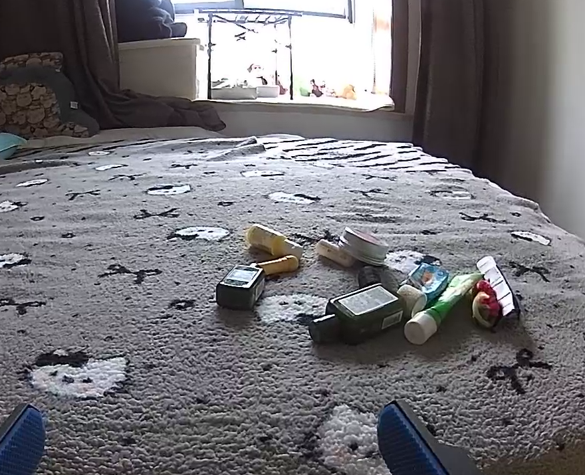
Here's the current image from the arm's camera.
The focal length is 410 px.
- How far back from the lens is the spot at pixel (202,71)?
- 1.86 m
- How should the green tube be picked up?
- Grip it gently around the middle so it isn't squeezed too hard.
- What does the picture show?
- A group of small bottles, tubes and other items lies on a grey patterned blanket on a bed, with a bright window behind.
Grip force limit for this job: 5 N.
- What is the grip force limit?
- 5 N
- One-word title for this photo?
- Toiletries
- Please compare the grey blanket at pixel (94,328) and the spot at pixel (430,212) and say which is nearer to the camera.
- The grey blanket at pixel (94,328)
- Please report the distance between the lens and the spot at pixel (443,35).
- 1.69 m
